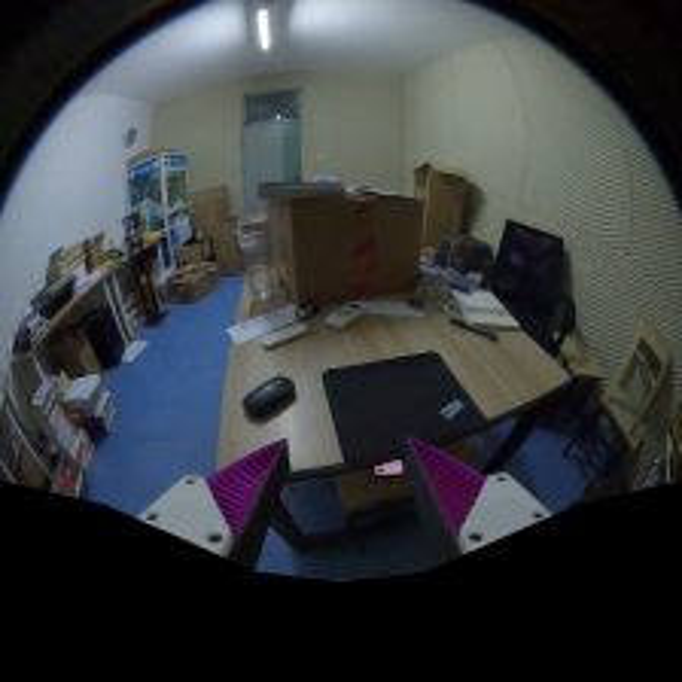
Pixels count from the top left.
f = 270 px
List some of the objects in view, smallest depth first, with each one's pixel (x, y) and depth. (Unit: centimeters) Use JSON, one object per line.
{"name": "black mouse pad", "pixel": [376, 409], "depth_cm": 44.2}
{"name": "black computer mouse", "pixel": [272, 394], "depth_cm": 44.7}
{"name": "white remote control", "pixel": [293, 330], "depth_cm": 64.0}
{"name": "white paper sheet", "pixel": [251, 330], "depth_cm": 67.0}
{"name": "large cardboard box", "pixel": [324, 248], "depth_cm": 68.4}
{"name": "white remote control", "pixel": [351, 312], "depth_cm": 70.7}
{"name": "clear plastic jar", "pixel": [254, 242], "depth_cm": 70.8}
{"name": "open notebook", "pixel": [479, 309], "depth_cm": 73.3}
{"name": "white paper sheet", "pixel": [400, 309], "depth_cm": 76.0}
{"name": "black office chair", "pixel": [525, 275], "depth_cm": 134.0}
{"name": "white paper sheet", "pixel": [135, 348], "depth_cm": 183.6}
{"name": "large cardboard box", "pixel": [442, 187], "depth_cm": 197.4}
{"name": "blue white display cabinet", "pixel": [159, 184], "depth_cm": 232.1}
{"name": "large cardboard box", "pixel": [190, 284], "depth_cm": 241.2}
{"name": "large cardboard box", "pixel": [211, 208], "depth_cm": 273.3}
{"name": "large cardboard box", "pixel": [190, 254], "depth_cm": 277.4}
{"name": "large cardboard box", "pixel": [229, 260], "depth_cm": 308.5}

